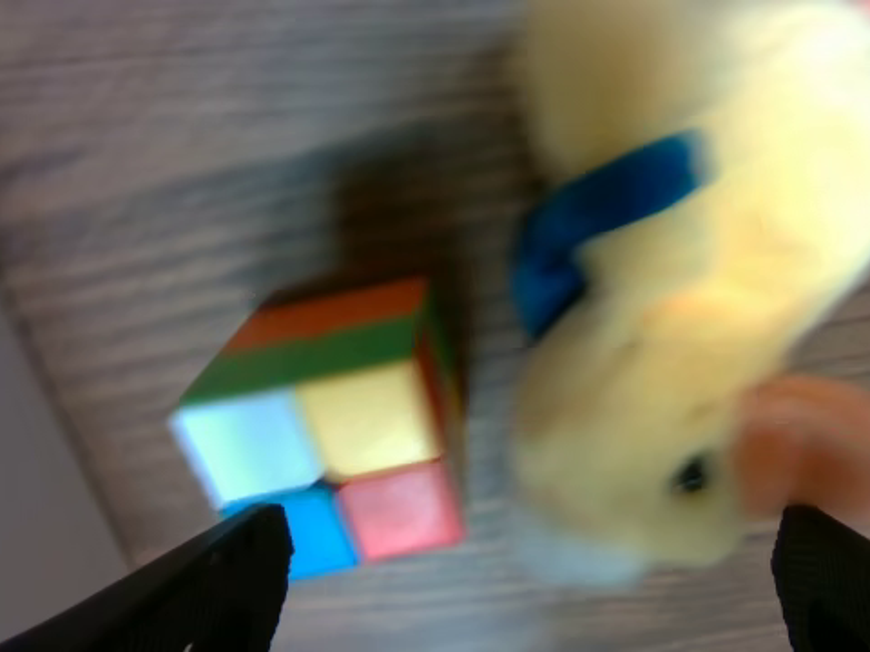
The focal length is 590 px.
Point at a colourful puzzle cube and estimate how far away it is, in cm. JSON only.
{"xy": [316, 422], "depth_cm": 11.9}
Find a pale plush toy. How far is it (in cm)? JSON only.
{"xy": [738, 120], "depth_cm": 8.8}
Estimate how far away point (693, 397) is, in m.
0.092
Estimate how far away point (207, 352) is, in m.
0.164
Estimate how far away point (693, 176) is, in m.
0.088
